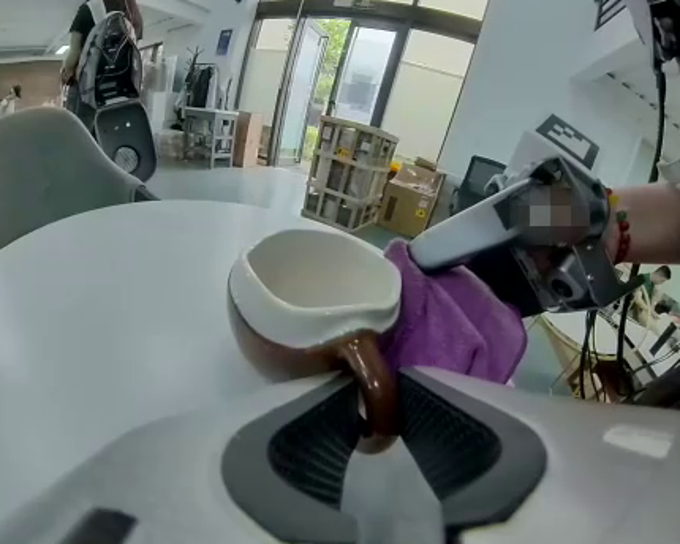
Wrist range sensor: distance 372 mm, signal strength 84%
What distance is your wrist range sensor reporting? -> My wrist range sensor is reporting a distance of 372 mm.
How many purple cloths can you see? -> There is one purple cloth.
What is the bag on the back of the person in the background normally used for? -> It is normally used for carrying belongings on one's back.
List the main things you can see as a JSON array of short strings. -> ["brown and white mug", "purple cloth", "white round table", "grey chair", "gripper", "cardboard box", "person with backpack", "glass door"]
depth check: pixel x=415, y=84 vs pixel x=233, y=249, which is farther -> pixel x=415, y=84
